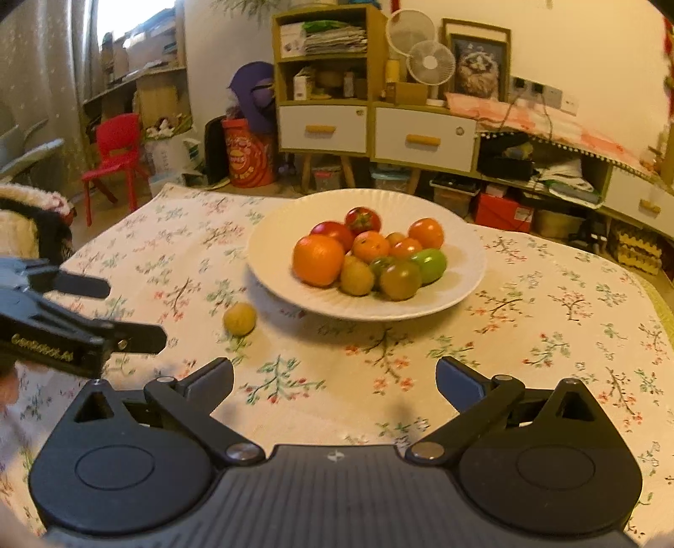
Q1. What's the z-distance of the surface at (x=246, y=48) from the camera?
A1. approximately 1173mm

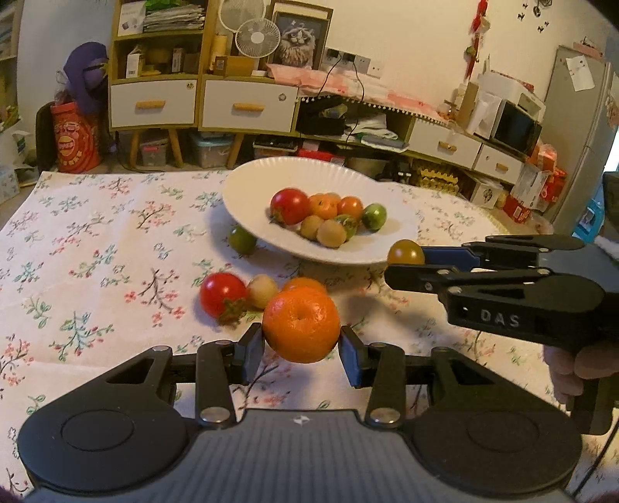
Q2. What's the z-distance of the surface at (x=421, y=169) from the camera?
A2. approximately 1296mm

